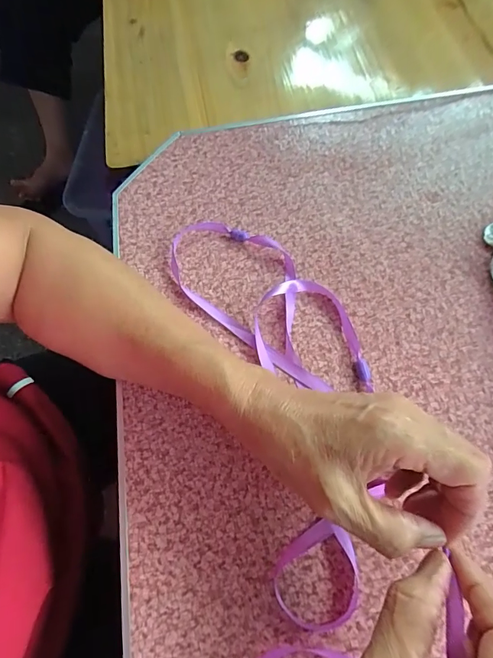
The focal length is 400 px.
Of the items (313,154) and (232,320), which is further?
(313,154)

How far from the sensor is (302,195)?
366mm

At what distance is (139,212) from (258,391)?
22.2 cm

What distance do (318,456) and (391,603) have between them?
0.235ft

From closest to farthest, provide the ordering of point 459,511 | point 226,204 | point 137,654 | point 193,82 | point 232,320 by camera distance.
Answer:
point 459,511 < point 137,654 < point 232,320 < point 226,204 < point 193,82

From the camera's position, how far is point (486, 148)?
0.378m

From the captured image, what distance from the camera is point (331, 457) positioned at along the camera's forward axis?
20.8cm

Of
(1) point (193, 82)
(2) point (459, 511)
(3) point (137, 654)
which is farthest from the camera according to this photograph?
(1) point (193, 82)

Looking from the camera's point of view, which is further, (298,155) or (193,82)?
(193,82)

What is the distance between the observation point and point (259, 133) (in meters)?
0.392

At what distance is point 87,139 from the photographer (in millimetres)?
985

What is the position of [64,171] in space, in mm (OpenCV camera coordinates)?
(-600, -524, 1275)

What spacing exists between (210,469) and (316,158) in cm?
29.5

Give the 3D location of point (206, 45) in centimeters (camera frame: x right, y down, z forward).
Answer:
(-5.0, -35.1, 47.5)

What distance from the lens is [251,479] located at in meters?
0.285

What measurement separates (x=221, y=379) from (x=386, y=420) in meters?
0.095

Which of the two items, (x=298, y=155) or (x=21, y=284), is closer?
(x=21, y=284)

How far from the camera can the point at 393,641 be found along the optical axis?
0.604 feet

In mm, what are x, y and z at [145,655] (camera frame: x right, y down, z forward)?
(-62, 197, 250)

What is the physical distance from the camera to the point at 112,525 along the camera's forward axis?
1.596ft

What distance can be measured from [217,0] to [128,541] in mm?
628

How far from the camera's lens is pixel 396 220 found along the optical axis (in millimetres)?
354

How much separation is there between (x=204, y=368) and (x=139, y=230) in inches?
7.00
